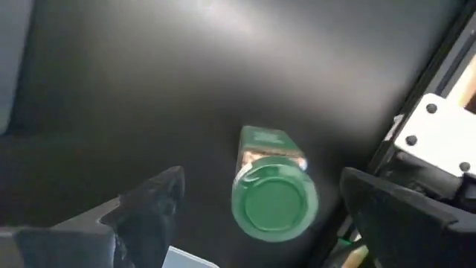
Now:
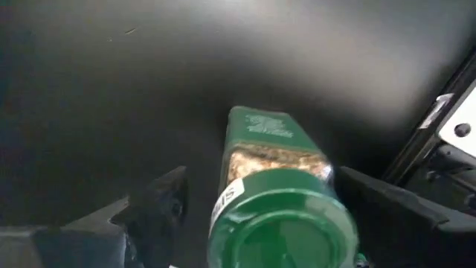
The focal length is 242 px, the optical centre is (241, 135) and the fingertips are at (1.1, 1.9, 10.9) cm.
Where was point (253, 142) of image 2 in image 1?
[258, 144]
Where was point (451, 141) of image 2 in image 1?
[405, 149]
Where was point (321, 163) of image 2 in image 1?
[301, 158]
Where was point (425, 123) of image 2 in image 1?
[388, 136]
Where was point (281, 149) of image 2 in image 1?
[275, 149]
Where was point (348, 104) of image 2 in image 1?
[329, 121]
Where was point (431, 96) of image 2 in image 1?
[392, 113]
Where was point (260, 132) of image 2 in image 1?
[262, 140]
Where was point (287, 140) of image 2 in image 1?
[280, 144]
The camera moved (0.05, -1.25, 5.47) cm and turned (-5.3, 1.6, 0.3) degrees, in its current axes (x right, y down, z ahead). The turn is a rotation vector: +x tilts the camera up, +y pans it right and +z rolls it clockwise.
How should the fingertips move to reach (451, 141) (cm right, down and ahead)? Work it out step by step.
In image 1: (405, 149)
Lens distortion: small
With the camera's turn undone = (405, 149) rotated by (5.3, -1.6, -0.3) degrees = (395, 126)
Disparity in x = 395 - 451 = -56 px
Pixels from centre = 395 - 241 = 154 px
Depth = (focal length * move right - pixels from centre * move ahead) / disparity = (242 * 0.05 - 154 * 5.47) / (-56) = (12.1 - 842.38) / (-56) = -830.28 / (-56) = 14.8 cm
Right of the camera ~ 13.0 cm
Down from the camera ~ 0.4 cm
From the fingertips = (right, down, depth) - fingertips = (13.0, 0.4, 14.8) - (1.1, 1.9, 10.9) = (11.9, -1.5, 3.9) cm
Between the fingers? no
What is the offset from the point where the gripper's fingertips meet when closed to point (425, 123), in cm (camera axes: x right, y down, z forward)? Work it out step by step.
In image 1: (388, 136)
Lens distortion: small
With the camera's turn undone = (388, 136) rotated by (5.3, -1.6, -0.3) degrees = (379, 113)
Disparity in x = 379 - 425 = -46 px
Pixels from centre = 379 - 241 = 138 px
Depth = (focal length * move right - pixels from centre * move ahead) / disparity = (242 * 0.05 - 138 * 5.47) / (-46) = (12.1 - 754.86) / (-46) = -742.76 / (-46) = 16.1 cm
Right of the camera ~ 12.4 cm
Down from the camera ~ -0.9 cm
From the fingertips = (right, down, depth) - fingertips = (12.4, -0.9, 16.1) - (1.1, 1.9, 10.9) = (11.3, -2.8, 5.2) cm
Between the fingers? no
